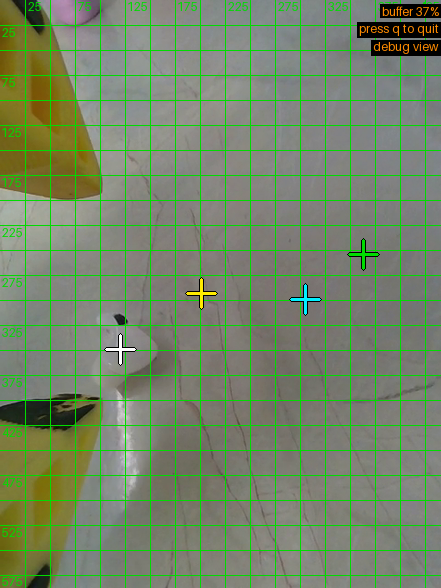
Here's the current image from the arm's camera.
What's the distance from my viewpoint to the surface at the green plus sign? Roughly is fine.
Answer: 12 cm
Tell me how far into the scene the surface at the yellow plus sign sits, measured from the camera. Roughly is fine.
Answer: 13 cm
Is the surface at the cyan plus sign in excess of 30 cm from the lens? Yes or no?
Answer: no
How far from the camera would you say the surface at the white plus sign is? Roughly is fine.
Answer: 11 cm
